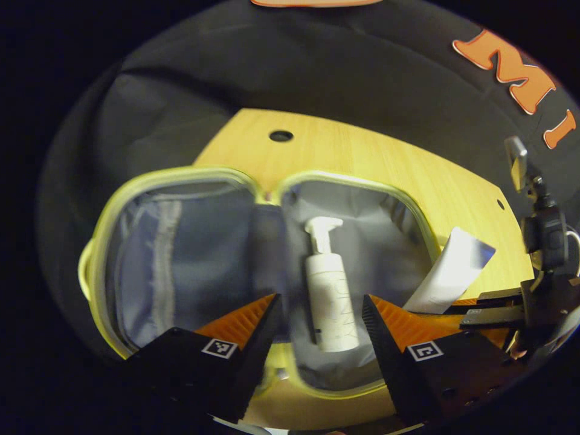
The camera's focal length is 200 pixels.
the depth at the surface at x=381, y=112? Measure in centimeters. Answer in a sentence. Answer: The estimated depth of the surface at x=381, y=112 from the camera is 39.8 cm.
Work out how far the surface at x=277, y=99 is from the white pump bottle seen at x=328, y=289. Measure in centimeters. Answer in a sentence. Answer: The vector from the surface at x=277, y=99 to the white pump bottle seen at x=328, y=289 has a length of 49.9 cm.
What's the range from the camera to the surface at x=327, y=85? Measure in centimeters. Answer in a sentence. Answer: Looking through the camera, the surface at x=327, y=85 is about 35.5 cm away.
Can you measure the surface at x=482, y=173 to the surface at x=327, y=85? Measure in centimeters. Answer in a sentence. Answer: In the real scene, the surface at x=482, y=173 and the surface at x=327, y=85 are separated by 70.8 cm, point to point.
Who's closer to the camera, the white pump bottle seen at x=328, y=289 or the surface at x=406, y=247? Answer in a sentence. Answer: Comparing the white pump bottle seen at x=328, y=289 and the surface at x=406, y=247, the smaller distance from the camera belongs to the white pump bottle seen at x=328, y=289.
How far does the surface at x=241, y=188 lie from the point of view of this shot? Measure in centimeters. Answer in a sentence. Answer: The camera sees the surface at x=241, y=188 at a depth of 22.7 cm.
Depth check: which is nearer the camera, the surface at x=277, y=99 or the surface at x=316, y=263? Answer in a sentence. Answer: In this photo, of the surface at x=277, y=99 and the surface at x=316, y=263, the one closer to the camera is the surface at x=316, y=263.
